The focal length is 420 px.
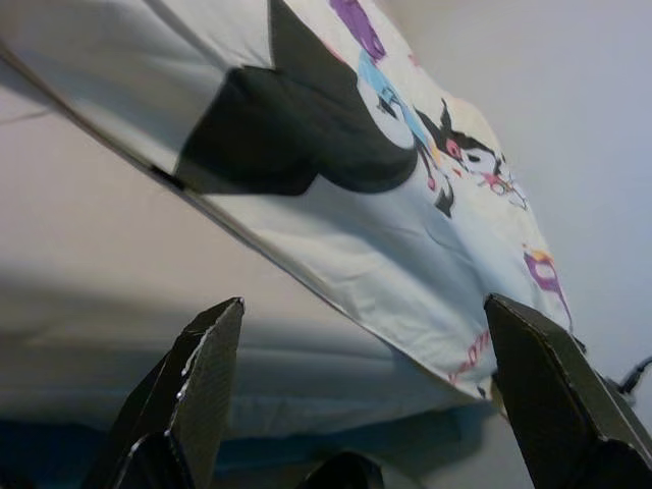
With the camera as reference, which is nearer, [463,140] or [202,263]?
[202,263]

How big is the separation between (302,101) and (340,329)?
0.167 metres

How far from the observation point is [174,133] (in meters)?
0.222

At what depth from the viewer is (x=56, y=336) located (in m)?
0.189

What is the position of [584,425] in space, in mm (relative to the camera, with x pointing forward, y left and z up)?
(68, -42, -30)

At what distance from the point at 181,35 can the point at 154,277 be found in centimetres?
12.0

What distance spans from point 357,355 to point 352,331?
0.024 m

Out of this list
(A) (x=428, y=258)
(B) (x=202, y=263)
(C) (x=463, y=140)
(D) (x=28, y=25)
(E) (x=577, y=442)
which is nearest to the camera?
(E) (x=577, y=442)

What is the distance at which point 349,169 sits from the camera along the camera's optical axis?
0.862ft

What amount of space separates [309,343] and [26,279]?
0.176 m

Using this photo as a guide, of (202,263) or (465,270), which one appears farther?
(465,270)

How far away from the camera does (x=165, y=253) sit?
0.226 metres

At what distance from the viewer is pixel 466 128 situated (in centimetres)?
79.6

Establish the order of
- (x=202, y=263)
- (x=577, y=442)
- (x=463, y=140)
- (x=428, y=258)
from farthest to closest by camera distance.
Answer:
(x=463, y=140), (x=428, y=258), (x=202, y=263), (x=577, y=442)

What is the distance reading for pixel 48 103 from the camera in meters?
0.204

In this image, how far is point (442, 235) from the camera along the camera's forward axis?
1.111 feet

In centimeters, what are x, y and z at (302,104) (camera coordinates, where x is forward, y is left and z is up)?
(22.8, 1.5, 7.7)

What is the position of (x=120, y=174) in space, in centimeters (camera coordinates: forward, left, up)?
(22.2, 11.2, 3.7)

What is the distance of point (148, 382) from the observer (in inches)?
3.03

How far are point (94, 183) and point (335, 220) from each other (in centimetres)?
14.3

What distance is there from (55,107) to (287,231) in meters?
0.141

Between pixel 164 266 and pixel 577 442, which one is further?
pixel 164 266

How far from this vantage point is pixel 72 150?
0.677 ft
